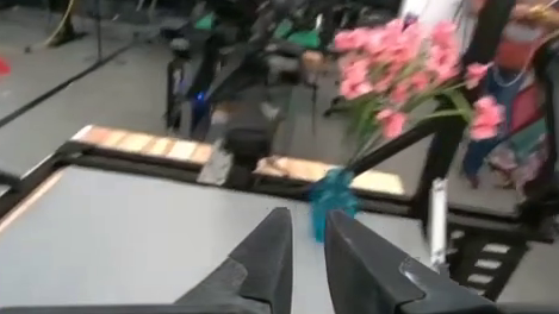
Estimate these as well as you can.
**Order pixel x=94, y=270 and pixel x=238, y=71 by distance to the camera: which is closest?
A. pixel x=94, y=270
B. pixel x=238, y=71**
B

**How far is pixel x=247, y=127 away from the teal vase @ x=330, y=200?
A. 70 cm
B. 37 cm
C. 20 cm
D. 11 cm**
C

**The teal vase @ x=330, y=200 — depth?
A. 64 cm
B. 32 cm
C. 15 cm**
A

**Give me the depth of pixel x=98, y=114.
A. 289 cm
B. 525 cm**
A

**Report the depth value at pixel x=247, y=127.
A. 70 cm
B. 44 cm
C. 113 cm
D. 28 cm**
A

